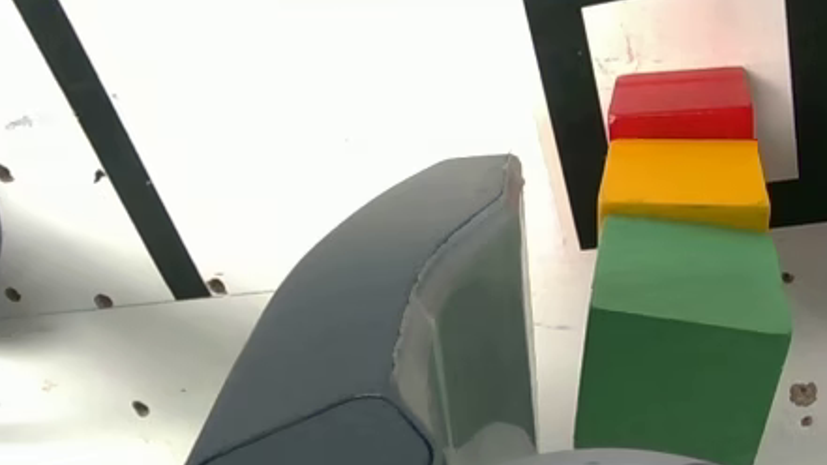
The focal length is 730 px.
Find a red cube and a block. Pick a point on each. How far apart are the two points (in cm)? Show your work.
Red cube: pixel (691, 102), depth ≈ 21.1 cm
Block: pixel (661, 180), depth ≈ 18.9 cm
Difference across the image ≈ 2.7 cm
Depth difference = 21.1 - 18.9 = 2.2 cm
Distance = √(difference across the image² + depth difference²) = √(2.7² + 2.2²) = 3.5 cm
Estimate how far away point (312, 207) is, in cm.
29.3
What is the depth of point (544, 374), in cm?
30.9
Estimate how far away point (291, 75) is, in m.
0.27
